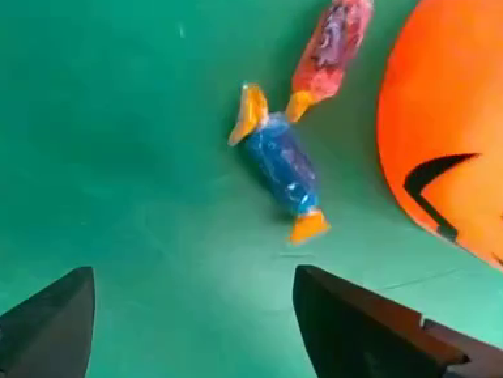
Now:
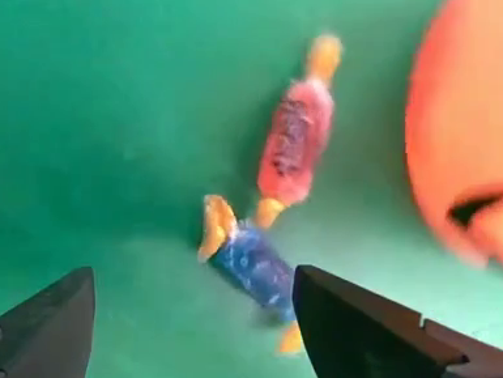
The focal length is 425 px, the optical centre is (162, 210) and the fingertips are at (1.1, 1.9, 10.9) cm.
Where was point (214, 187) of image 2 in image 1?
[253, 77]
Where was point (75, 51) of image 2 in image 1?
out of view
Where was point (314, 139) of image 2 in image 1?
[351, 38]
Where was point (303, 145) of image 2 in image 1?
[341, 44]
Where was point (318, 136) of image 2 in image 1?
[355, 36]
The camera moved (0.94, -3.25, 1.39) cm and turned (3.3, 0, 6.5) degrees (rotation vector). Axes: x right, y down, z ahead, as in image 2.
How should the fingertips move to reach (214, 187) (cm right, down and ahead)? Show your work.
Same point in image 1: (253, 77)
Lens distortion: small
Corrected for the turn = (253, 77) rotated by (-3.3, 0, -6.5) degrees = (237, 94)
Shift in y = 94 - 187 = -93 px
Pixels from centre = 94 - 210 = -116 px
Depth = (focal length * move down - pixels from centre * move ahead) / shift = (425 * (-3.25) - (-116) * 1.39) / (-93) = (-1381.25 - (-161.24)) / (-93) = -1220.01 / (-93) = 13.1 cm
Right of the camera = (x - centre x) * depth / focal length = (214 - 162) * 13.1 / 425 = 1.6 cm
Down from the camera = (y - centre y) * depth / focal length = (187 - 210) * 13.1 / 425 = -0.7 cm
Offset = (right, down, depth) - fingertips = (1.6, -0.7, 13.1) - (1.1, 1.9, 10.9) = (0.5, -2.6, 2.2) cm
Between the fingers? no
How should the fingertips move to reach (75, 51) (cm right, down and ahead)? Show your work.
Same point in image 1: out of view, so can't triangulate
Estimated depth: about 11.4 cm
Right of the camera = (x - centre x) * depth / focal length = (75 - 162) * 11.4 / 425 = -2.3 cm
Down from the camera = (y - centre y) * depth / focal length = (51 - 210) * 11.4 / 425 = -4.3 cm
Offset = (right, down, depth) - fingertips = (-2.3, -4.3, 11.4) - (1.1, 1.9, 10.9) = (-3.4, -6.2, 0.5) cm
Between the fingers? no
